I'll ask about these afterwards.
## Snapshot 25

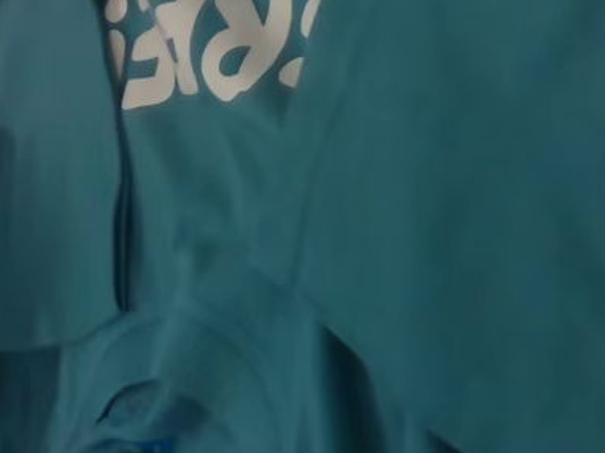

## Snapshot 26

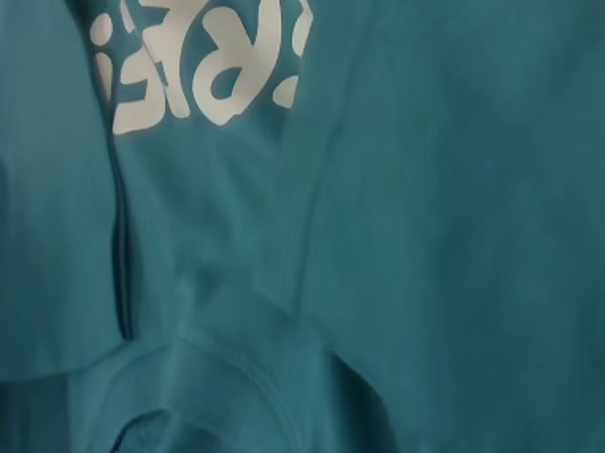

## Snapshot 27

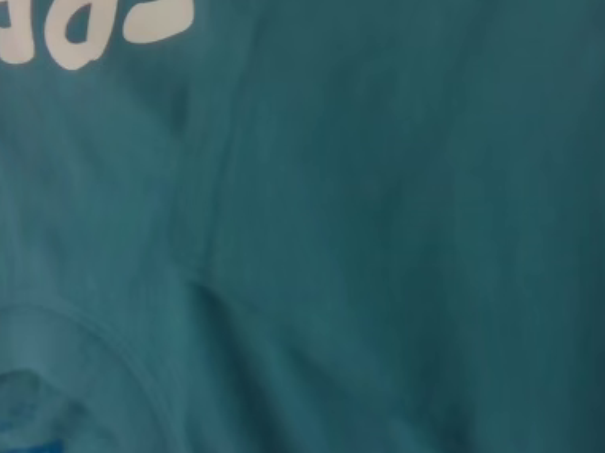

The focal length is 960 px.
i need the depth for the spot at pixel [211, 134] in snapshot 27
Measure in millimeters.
~287 millimetres
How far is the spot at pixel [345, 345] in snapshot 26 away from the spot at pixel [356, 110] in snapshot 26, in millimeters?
~69 millimetres
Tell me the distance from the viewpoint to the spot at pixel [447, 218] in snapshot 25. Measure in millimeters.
~255 millimetres
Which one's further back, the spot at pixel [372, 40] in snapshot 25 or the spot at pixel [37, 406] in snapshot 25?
The spot at pixel [37, 406] in snapshot 25
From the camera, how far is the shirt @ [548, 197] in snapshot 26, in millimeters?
~229 millimetres
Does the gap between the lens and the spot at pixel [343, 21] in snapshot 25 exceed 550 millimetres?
No
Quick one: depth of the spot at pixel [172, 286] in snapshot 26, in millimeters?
~368 millimetres
